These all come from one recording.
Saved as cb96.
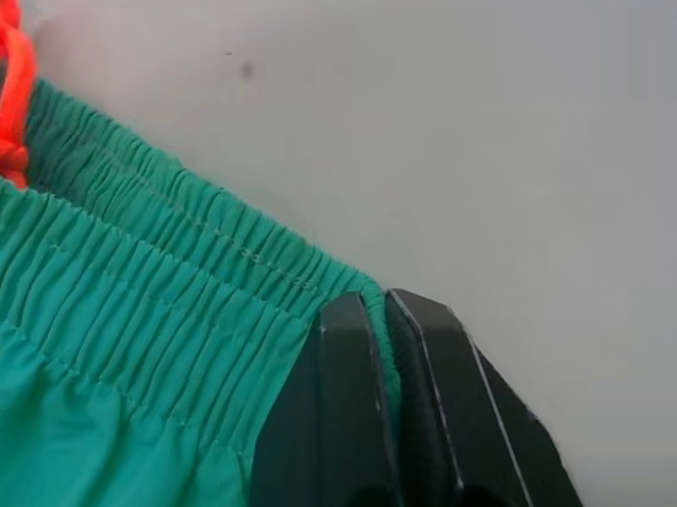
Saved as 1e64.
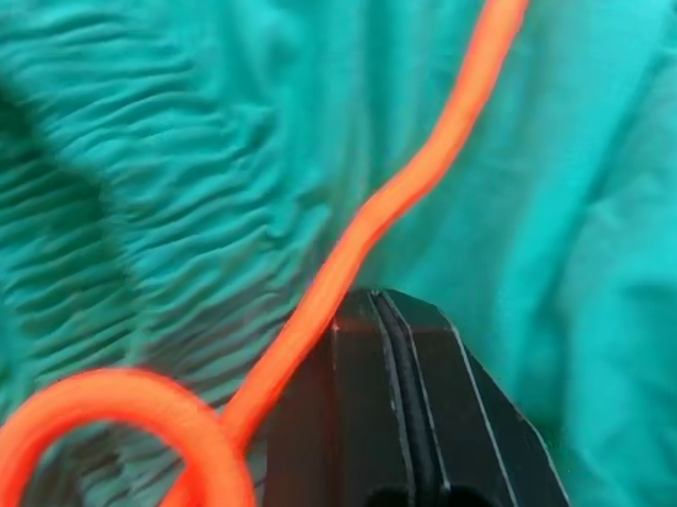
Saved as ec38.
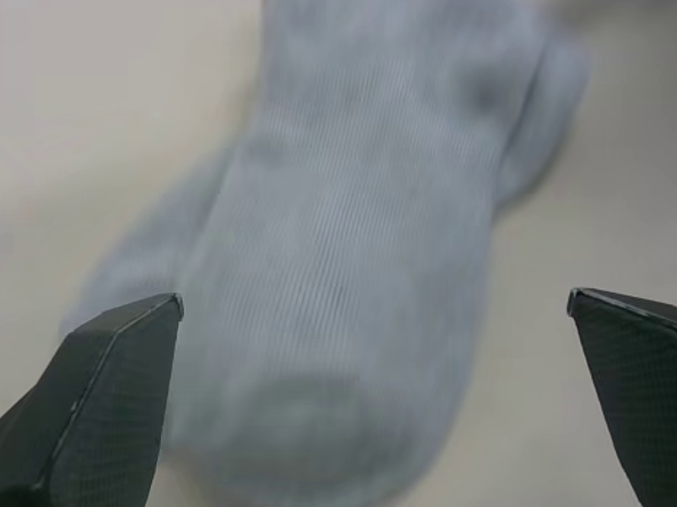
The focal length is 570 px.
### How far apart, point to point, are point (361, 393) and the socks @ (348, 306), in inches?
0.9

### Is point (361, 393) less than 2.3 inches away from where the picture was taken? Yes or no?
no

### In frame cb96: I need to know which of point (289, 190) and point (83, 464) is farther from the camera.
point (289, 190)

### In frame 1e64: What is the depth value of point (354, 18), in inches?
3.8

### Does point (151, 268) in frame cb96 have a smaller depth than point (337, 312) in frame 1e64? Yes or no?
no

